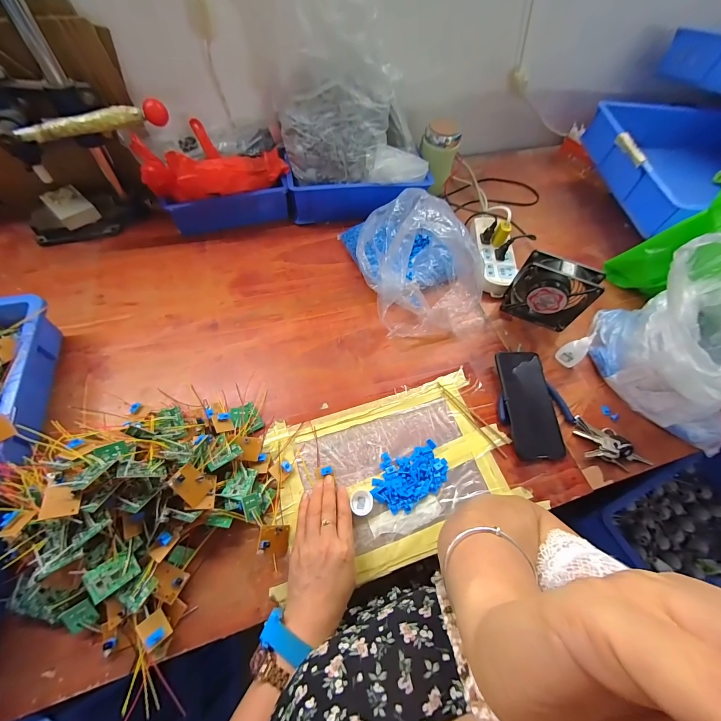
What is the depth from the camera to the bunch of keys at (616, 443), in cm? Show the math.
Edge pixels: (572, 431), (652, 466)
True size parallel to the image plane ~ 13.3 cm
Apparent size = sqrt((652 - 572)**2 + (466 - 431)**2) = 87 px
Focal length ~ 320 px
Depth = focal length * true size / apparent size = 320 * 13.3 / 87 = 48.9 cm
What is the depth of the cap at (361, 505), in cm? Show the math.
Edge pixels: (361, 490), (361, 517)
True size parallel to the image plane ~ 3.6 cm
Apparent size = 517 - 490 = 27 px
Depth = focal length * true size / apparent size = 320 * 3.6 / 27 = 42.7 cm
